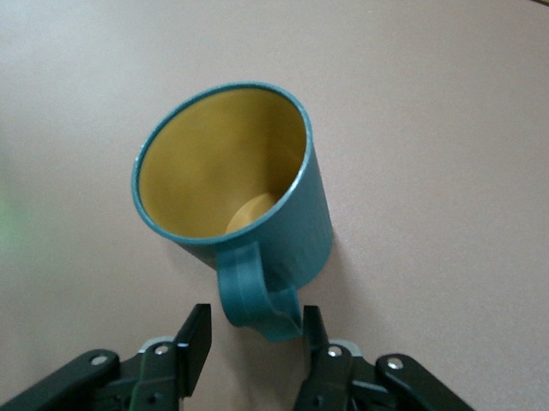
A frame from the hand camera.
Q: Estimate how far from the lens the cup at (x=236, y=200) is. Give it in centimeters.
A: The depth is 22.6 cm.
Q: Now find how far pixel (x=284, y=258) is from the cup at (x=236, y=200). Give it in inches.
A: Roughly 3.5 in in a straight line.
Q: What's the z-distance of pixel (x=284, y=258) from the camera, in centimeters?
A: Somewhere near 14.7 cm.
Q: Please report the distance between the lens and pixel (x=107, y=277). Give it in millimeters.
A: Maybe 241 mm.
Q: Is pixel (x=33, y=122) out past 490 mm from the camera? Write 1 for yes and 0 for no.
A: 0
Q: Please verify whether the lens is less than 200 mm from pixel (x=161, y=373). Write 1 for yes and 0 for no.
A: 1
